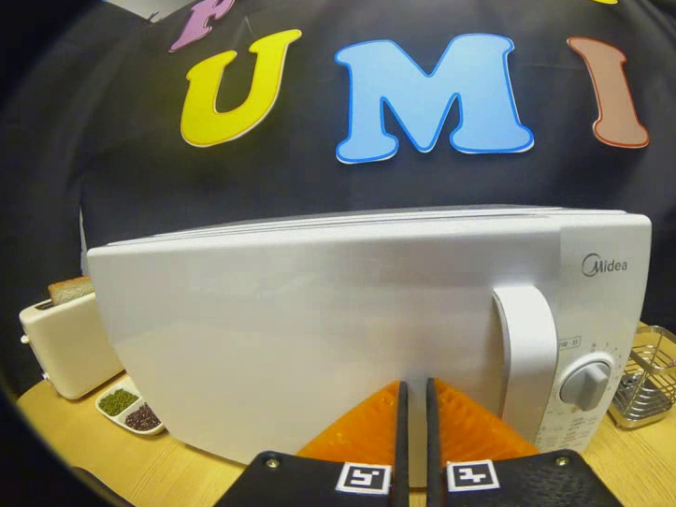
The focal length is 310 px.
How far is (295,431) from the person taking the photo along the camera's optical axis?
159mm

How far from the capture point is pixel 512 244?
0.363 feet

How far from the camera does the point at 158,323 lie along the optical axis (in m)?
0.17

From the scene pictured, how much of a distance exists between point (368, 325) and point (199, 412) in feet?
0.54

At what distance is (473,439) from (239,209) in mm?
552

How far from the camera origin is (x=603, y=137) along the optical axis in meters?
0.34

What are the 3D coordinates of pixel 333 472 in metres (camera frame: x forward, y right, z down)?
(0.064, -0.007, 0.069)

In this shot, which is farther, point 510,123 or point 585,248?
point 510,123

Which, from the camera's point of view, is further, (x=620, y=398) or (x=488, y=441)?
(x=620, y=398)

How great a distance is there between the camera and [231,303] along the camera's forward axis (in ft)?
0.49

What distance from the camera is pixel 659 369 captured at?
122 mm

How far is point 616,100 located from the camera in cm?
31.0

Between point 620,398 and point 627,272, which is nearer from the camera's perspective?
point 627,272

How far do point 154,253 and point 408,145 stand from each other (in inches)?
16.33

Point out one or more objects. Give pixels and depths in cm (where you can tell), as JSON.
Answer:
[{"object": "round grey knob", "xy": [585, 384], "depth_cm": 11.3}, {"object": "cream toaster", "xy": [65, 347]}, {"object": "white microwave", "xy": [335, 325], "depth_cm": 13.5}, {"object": "wire basket", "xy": [646, 378]}]

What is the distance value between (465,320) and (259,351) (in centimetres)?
10.4

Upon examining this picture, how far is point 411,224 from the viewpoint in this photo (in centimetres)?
12.1

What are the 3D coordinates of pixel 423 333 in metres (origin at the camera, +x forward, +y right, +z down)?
(0.126, 0.036, 0.040)
